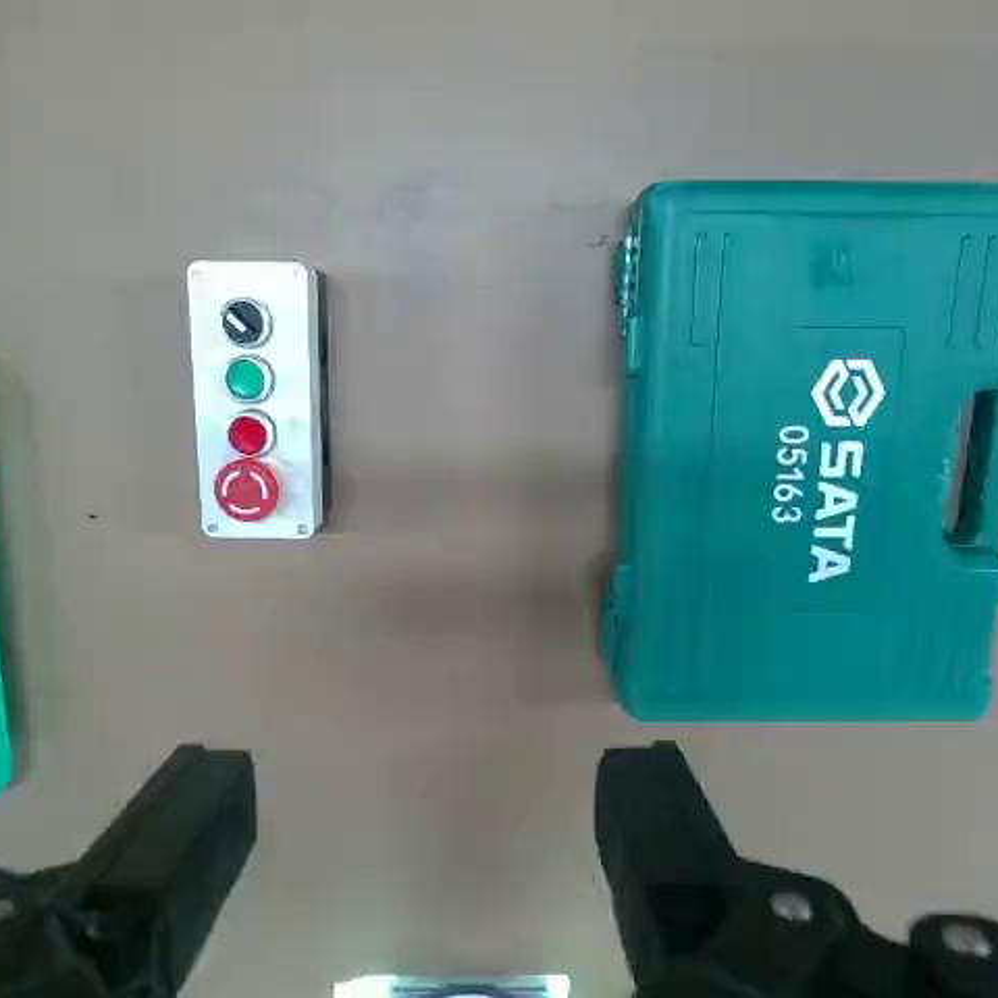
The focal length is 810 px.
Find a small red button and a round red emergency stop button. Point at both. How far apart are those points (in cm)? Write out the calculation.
Small red button: pixel (248, 431), depth ≈ 48.5 cm
Round red emergency stop button: pixel (248, 489), depth ≈ 48.4 cm
Offset across the image ≈ 3.5 cm
Depth offset = 48.5 - 48.4 = 0.1 cm
Total distance = √(offset across the image² + depth offset²) = √(3.5² + 0.1²) = 3.5 cm
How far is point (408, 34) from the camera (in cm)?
50.3
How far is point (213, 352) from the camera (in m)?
0.481
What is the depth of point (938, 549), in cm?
50.5
